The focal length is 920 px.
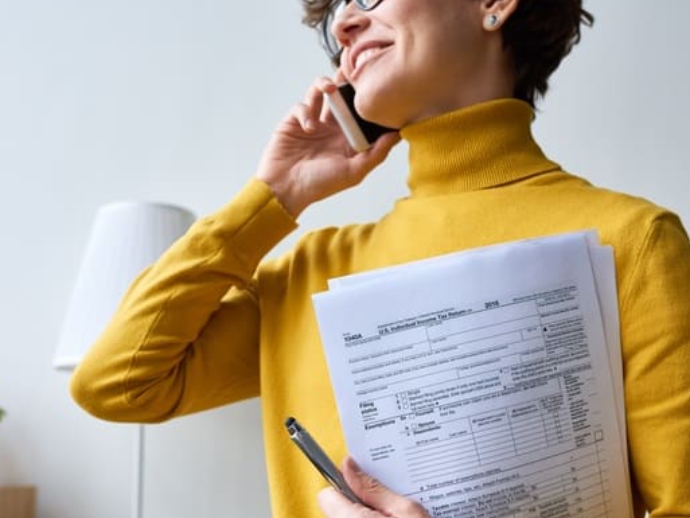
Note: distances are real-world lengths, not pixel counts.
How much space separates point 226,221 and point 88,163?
4.30 ft

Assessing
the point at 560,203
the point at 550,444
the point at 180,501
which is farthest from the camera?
the point at 180,501

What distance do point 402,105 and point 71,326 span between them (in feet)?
3.33

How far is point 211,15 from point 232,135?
0.31m

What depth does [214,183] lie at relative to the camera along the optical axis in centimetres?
207

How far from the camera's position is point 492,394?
683 mm

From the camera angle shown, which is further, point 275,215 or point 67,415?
point 67,415

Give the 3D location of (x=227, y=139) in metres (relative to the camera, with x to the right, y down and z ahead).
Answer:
(-0.26, -0.27, 2.08)

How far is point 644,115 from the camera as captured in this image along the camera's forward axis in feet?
6.06

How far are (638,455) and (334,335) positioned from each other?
0.89ft

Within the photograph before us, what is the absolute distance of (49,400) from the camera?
2.05m

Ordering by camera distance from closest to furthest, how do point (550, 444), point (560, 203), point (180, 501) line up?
point (550, 444) < point (560, 203) < point (180, 501)

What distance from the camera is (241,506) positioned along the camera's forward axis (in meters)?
1.87

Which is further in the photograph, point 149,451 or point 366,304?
point 149,451

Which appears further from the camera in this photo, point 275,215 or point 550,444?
point 275,215

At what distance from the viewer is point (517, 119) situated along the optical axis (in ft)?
3.13

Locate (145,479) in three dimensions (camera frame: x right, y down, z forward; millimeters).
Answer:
(-408, 453, 1901)

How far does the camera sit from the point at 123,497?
1.96 meters

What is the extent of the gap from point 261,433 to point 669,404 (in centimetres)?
125

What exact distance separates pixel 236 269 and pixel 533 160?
326mm

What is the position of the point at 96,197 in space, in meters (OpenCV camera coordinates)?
(-0.57, -0.14, 2.14)

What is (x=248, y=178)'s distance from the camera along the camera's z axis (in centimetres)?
204

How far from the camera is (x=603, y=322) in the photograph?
0.73 metres
